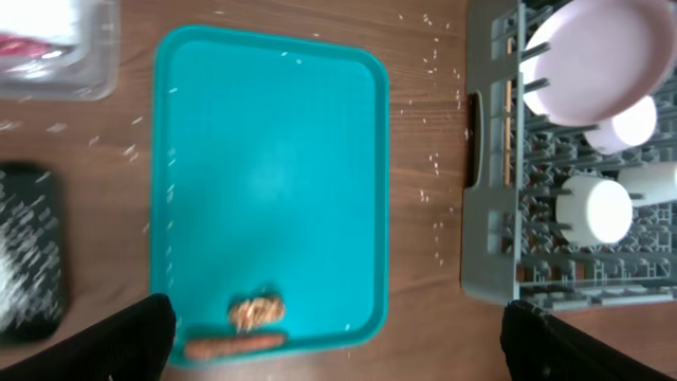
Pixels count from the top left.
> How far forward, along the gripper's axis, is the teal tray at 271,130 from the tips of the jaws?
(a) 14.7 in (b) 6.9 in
a
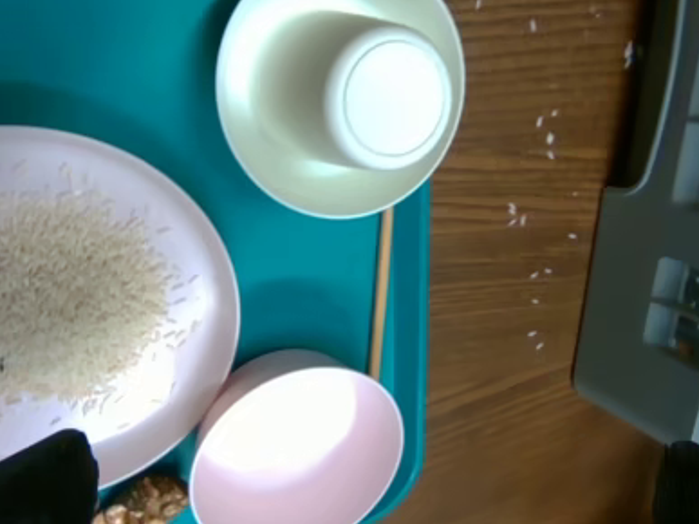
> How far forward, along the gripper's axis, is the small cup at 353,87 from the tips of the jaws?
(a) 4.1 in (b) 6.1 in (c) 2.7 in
b
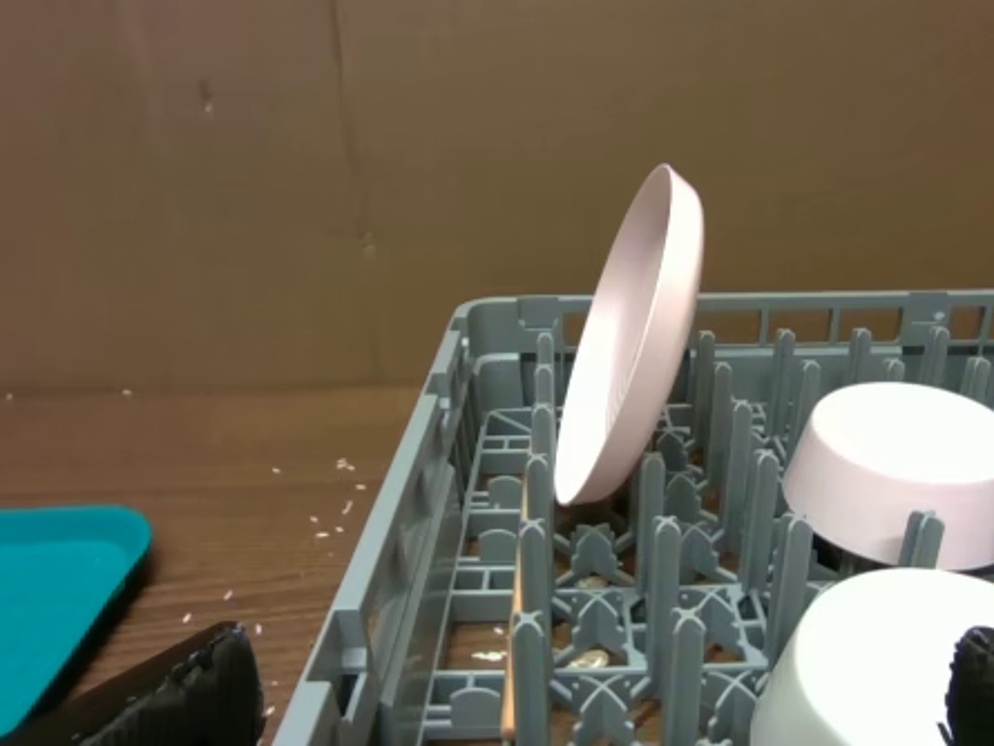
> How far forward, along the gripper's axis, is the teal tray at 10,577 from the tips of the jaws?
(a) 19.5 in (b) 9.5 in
b
